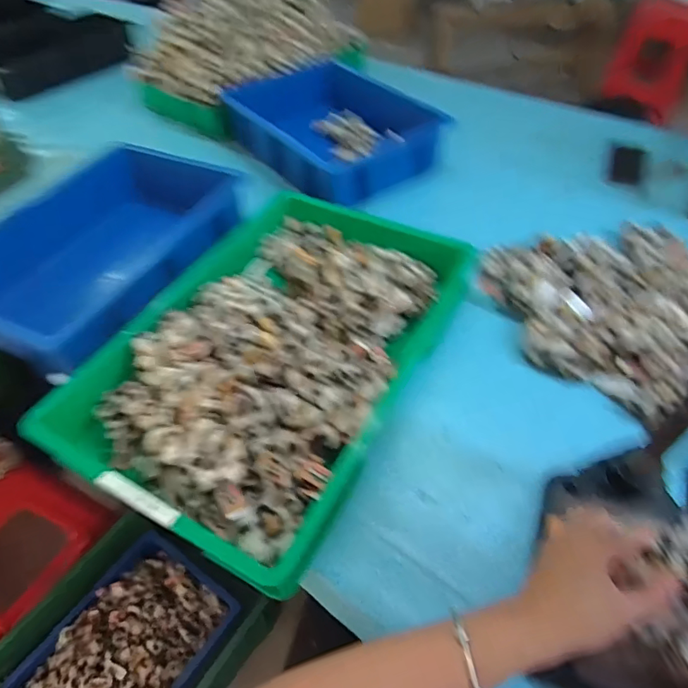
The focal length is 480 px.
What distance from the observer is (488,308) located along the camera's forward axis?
74.9cm

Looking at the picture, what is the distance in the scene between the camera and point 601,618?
1.285 ft

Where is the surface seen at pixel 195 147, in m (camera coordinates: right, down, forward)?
(-0.345, -0.456, 1.120)

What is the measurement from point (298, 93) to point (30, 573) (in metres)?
1.375

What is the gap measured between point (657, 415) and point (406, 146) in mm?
646

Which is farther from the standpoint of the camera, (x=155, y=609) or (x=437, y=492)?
(x=155, y=609)

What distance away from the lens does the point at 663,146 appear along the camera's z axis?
3.238 feet

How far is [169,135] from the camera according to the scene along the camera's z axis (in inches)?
45.63

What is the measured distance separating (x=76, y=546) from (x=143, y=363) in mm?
803

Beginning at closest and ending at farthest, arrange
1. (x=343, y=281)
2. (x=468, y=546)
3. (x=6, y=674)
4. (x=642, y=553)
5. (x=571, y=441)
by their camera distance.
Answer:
(x=642, y=553), (x=468, y=546), (x=571, y=441), (x=343, y=281), (x=6, y=674)

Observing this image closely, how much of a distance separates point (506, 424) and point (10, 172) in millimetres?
1124

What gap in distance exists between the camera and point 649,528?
0.419 meters

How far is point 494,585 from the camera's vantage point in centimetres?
51.3

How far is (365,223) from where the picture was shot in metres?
0.823

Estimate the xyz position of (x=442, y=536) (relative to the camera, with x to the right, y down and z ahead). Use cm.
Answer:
(11.2, 21.7, 54.6)

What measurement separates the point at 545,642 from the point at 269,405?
13.86 inches

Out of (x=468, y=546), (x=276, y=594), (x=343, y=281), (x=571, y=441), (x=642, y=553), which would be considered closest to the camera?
(x=642, y=553)

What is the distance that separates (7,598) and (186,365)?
106.7cm

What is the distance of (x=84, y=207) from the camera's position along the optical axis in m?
0.835

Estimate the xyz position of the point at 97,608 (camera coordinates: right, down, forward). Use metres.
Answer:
(-0.547, 0.587, 1.074)

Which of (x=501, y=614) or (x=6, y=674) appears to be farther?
(x=6, y=674)

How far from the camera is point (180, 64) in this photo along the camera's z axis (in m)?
1.108

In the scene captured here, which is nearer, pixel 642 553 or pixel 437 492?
pixel 642 553
